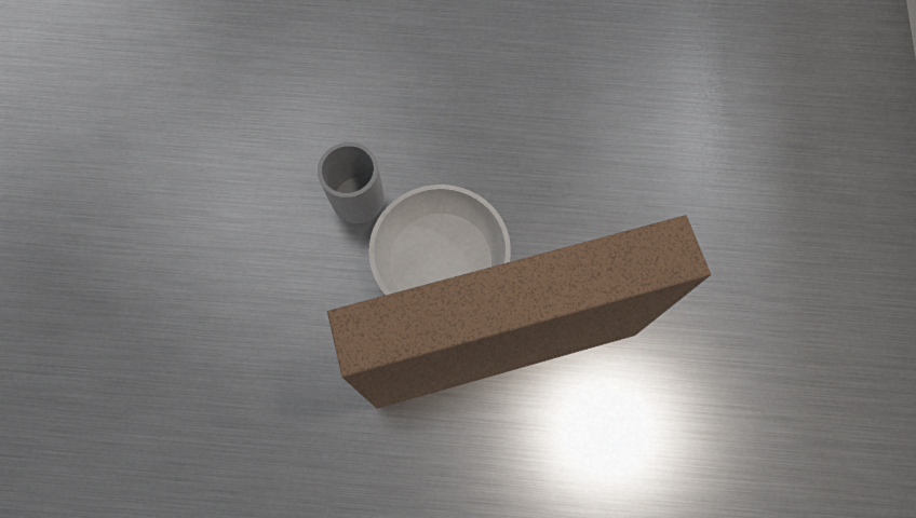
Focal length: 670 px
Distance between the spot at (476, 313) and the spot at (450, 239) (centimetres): 19.8
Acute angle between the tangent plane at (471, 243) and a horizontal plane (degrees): 0
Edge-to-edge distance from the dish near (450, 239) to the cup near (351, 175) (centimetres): 1.4
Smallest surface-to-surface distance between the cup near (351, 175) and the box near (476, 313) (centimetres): 11.8
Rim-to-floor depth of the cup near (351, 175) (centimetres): 5.7
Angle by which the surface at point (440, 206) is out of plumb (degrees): 30
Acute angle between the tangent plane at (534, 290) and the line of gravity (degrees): 90
